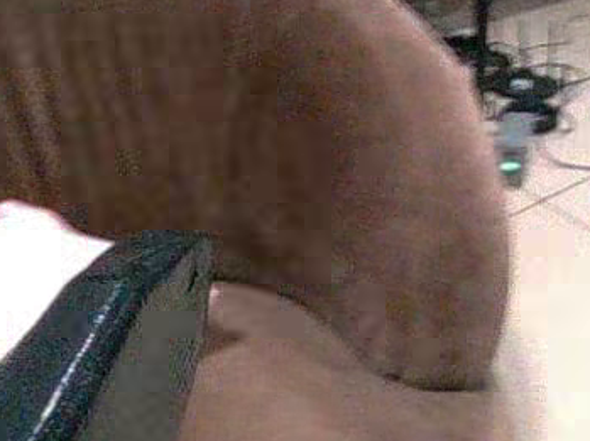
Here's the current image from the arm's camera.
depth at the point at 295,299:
69.9 cm
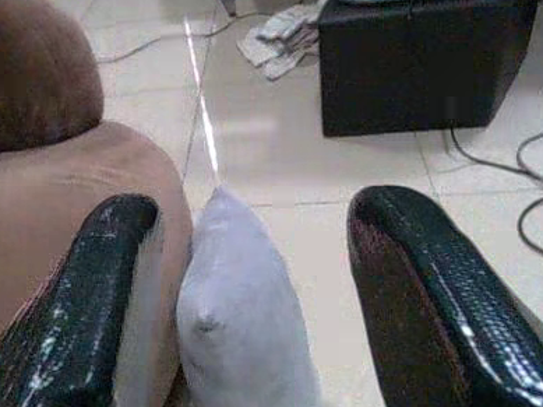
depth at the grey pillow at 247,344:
58.4 cm
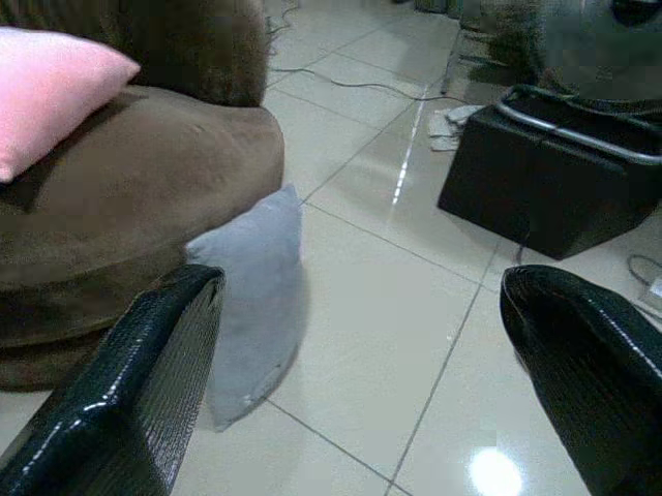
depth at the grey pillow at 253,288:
61.5 cm
